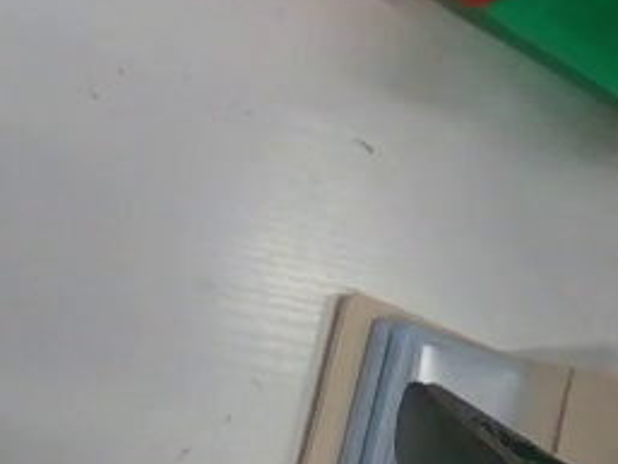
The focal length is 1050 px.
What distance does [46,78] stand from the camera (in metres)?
0.286

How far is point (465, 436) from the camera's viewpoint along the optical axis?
0.118 metres

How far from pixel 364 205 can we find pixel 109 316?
9.9cm

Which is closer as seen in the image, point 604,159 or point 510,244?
point 510,244

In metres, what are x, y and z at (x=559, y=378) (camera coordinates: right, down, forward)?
(0.086, 0.052, 0.380)

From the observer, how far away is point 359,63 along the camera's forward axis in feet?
1.157

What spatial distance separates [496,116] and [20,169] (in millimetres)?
183

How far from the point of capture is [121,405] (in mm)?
293

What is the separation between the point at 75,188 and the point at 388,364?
123mm

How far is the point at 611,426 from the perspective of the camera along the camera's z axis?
0.368 m

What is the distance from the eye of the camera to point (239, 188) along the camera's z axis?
1.053 ft

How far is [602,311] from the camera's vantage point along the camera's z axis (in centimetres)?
41.6

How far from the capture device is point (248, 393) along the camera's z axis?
1.045 feet

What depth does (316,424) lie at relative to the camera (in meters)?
0.333

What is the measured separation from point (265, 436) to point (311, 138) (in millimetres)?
96

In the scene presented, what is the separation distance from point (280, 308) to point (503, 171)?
4.32 inches

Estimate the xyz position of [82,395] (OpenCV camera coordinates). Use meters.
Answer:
(-0.064, 0.046, 0.286)

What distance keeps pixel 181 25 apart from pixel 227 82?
0.022m

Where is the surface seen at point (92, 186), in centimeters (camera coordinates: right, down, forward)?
(-6.2, -1.3, 29.2)
